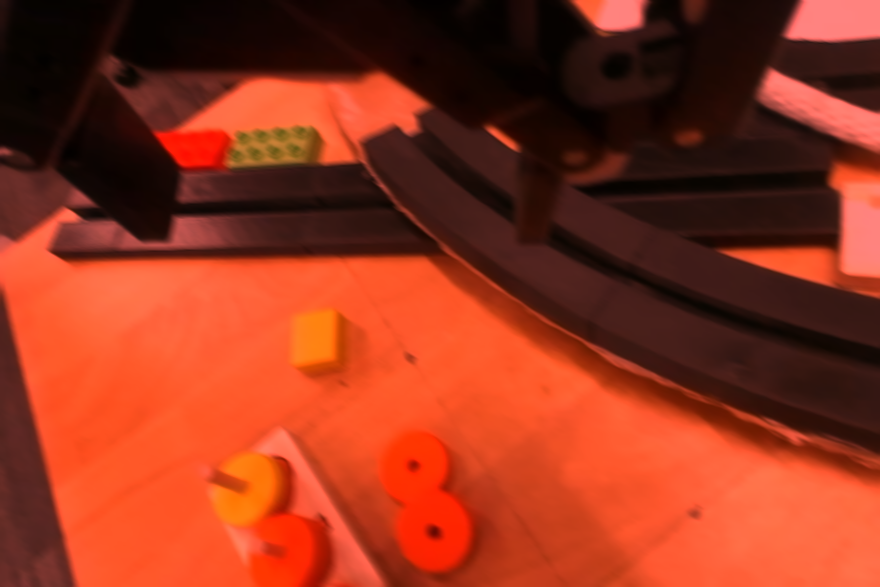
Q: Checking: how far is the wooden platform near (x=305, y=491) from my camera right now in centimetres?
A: 33.3cm
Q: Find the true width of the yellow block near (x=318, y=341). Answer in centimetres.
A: 3.4cm
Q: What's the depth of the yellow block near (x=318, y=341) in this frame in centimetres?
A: 37.0cm
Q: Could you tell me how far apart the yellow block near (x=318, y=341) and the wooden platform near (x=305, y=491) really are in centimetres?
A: 8.5cm
